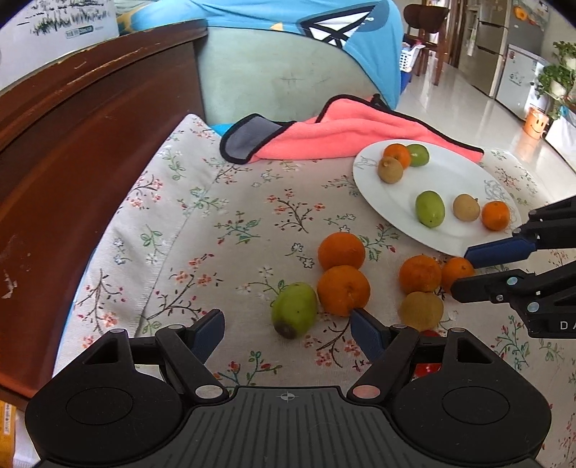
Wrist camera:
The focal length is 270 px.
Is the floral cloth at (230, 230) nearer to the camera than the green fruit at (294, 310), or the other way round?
green fruit

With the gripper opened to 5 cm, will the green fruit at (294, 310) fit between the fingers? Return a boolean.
True

